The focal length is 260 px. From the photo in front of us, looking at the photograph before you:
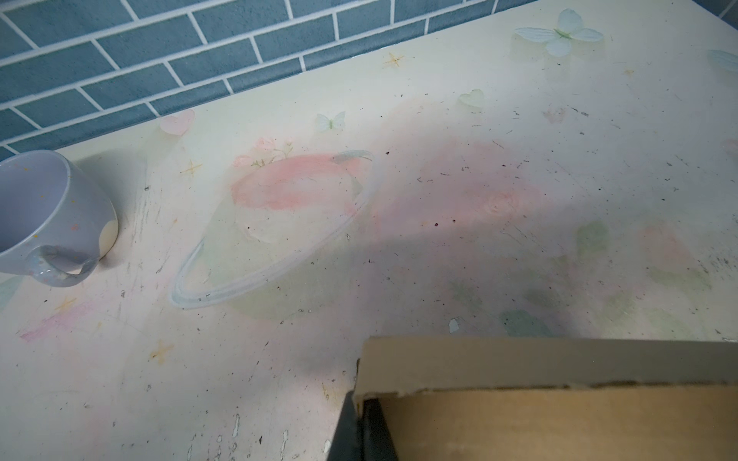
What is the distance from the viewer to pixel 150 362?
0.257 meters

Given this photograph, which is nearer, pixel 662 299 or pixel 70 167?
pixel 662 299

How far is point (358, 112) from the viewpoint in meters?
0.364

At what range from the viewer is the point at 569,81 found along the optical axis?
354 millimetres

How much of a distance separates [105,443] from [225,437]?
113 mm

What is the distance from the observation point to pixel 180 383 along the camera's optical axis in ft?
0.811

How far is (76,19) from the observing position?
313 millimetres

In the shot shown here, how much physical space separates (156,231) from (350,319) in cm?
26.1

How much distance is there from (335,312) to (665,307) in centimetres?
30.5

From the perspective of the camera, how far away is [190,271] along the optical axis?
0.291m

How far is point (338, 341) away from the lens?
24.9 cm

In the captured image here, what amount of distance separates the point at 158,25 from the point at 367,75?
280 mm

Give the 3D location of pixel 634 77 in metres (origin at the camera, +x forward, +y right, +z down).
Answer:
(0.346, 0.367, -0.218)

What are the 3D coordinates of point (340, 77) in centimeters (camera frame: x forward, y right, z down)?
(39.7, -2.9, -25.0)

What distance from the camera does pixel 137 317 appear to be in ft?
0.906

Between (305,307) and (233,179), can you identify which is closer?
(305,307)

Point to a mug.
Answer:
(49, 216)

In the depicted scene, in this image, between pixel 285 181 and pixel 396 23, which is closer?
pixel 285 181
